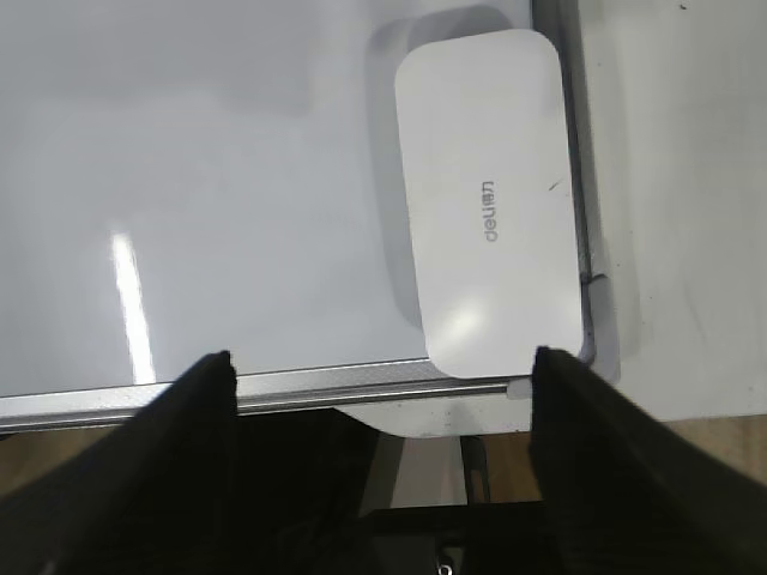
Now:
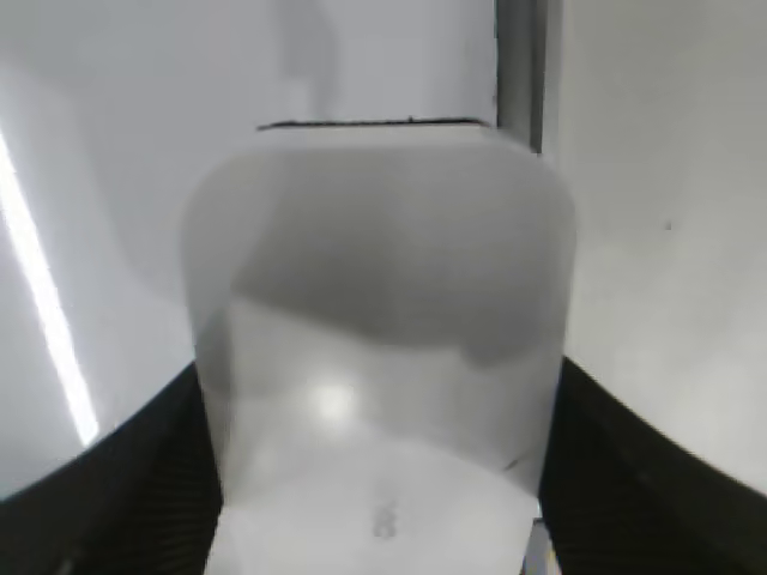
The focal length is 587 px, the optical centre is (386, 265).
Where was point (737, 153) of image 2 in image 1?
out of view
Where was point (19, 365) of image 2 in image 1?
[157, 175]
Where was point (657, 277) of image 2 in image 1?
[687, 72]
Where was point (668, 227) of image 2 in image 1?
[688, 21]
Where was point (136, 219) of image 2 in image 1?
[256, 35]
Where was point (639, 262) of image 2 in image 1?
[668, 59]
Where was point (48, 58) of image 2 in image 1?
out of view
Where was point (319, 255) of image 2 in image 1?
out of view
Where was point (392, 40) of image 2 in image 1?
out of view
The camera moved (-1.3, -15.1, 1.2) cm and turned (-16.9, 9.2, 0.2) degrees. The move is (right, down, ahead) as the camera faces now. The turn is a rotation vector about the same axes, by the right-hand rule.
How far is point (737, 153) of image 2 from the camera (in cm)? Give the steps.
In image 1: out of view, so can't triangulate
Depth by eye: about 18.9 cm
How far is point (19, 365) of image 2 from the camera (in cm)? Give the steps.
In image 1: (157, 175)
Lens distortion: small
Without the rotation = (157, 175) rotated by (16.9, -9.2, -0.2) degrees = (8, -33)
Disparity in y = -33 - 365 = -398 px
Pixels from centre = -33 - 265 = -298 px
Depth = (focal length * move down - pixels from centre * move ahead) / disparity = (587 * (-15.1) - (-298) * 1.2) / (-398) = (-8863.7 - (-357.6)) / (-398) = -8506.1 / (-398) = 21.4 cm
